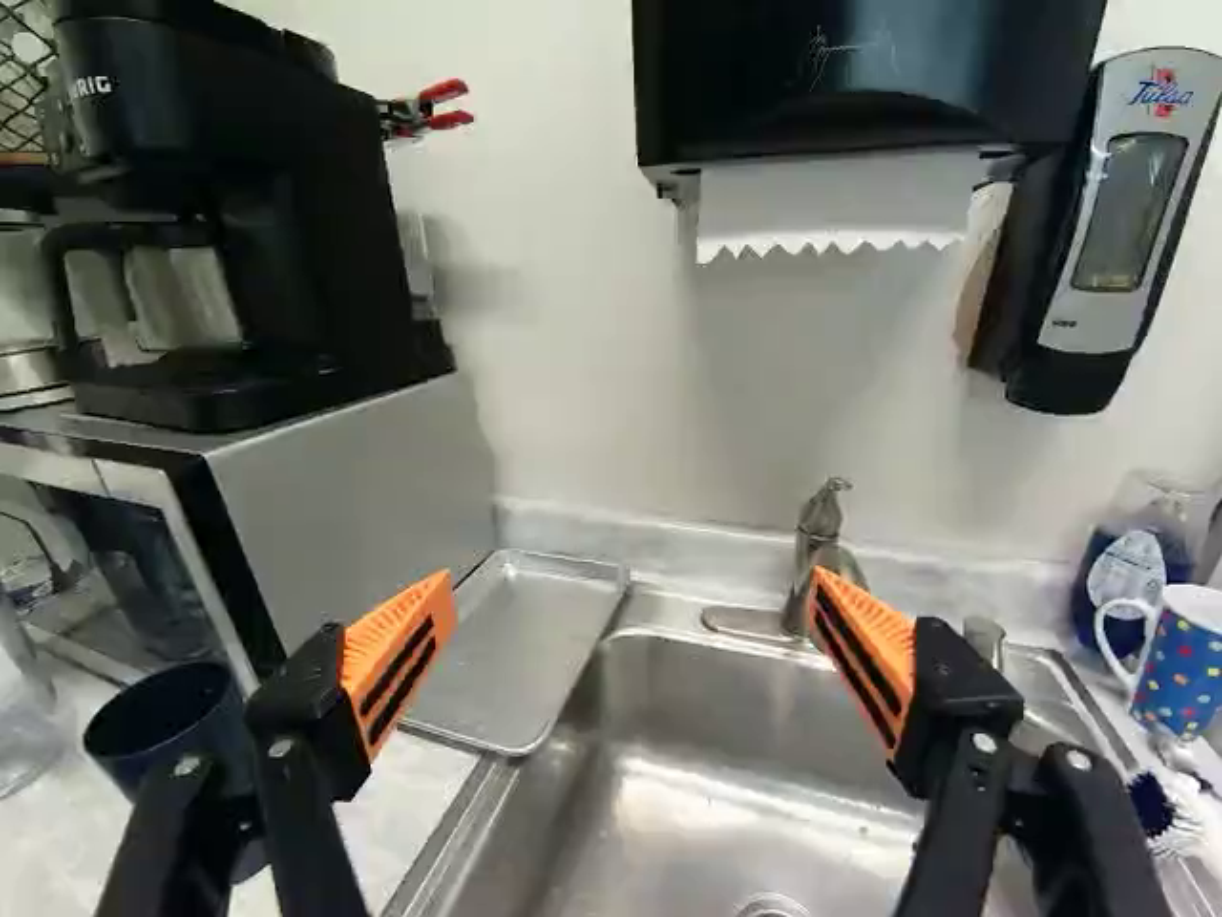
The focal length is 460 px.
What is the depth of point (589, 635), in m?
0.605
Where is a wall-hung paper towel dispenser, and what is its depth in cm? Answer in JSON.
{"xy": [739, 77], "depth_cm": 30.7}
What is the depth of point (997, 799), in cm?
9.2
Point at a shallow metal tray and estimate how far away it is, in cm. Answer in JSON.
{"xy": [537, 612], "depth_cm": 65.3}
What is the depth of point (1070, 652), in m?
0.557
